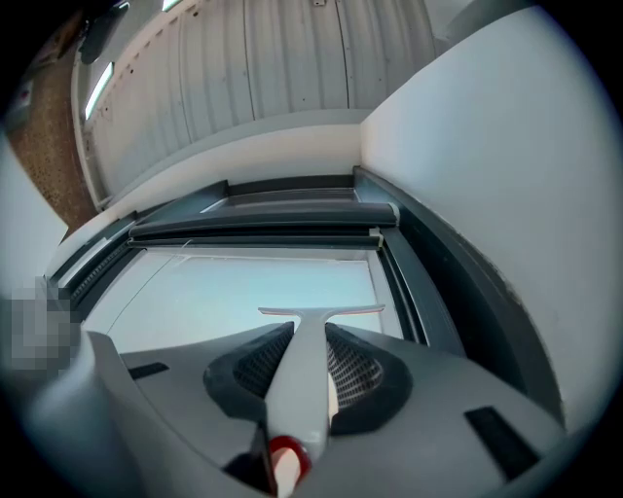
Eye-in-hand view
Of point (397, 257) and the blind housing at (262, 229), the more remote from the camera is the blind housing at (262, 229).
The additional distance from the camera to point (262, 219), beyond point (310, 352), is 15 centimeters.
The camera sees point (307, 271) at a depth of 28 centimeters.
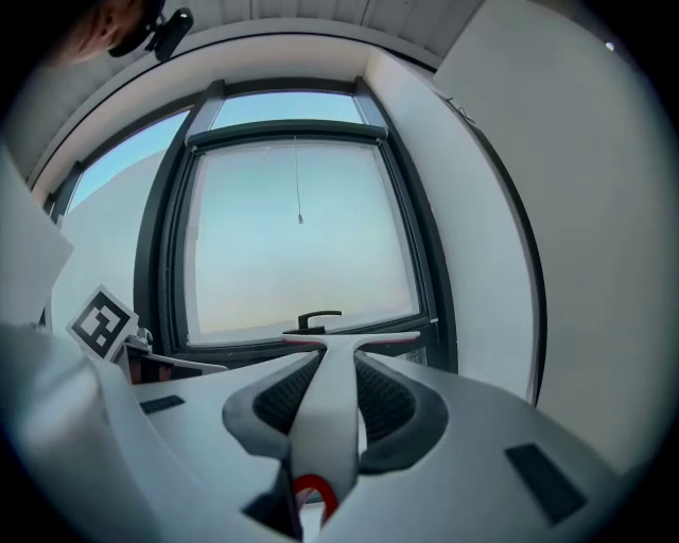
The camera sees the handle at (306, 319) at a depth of 44 centimeters.
